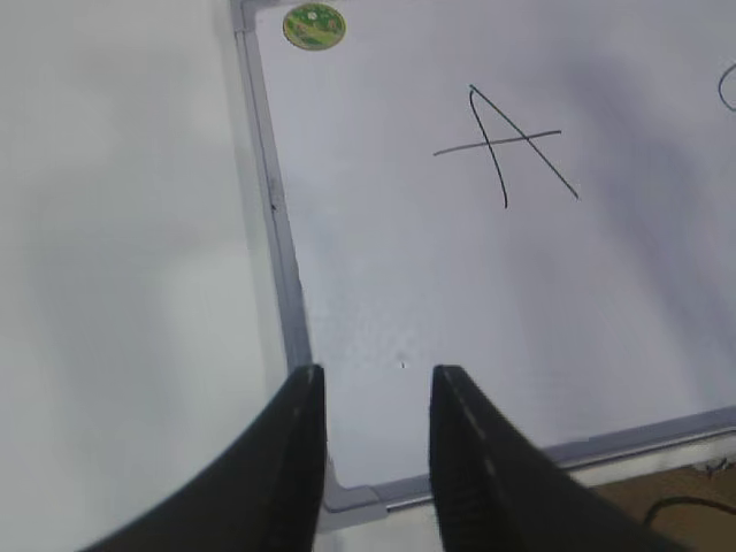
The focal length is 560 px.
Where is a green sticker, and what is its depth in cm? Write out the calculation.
Location: (314, 25)
Edge pixels: (283, 27), (346, 27)
Apparent span = 346 - 283 = 63 px
Real span ≈ 5.8 cm
Distance from the camera = focal length * real span / apparent span = 560 * 5.8 / 63 = 51.6 cm
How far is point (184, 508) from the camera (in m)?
0.07
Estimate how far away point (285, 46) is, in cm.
51.7
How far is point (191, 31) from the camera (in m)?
0.52
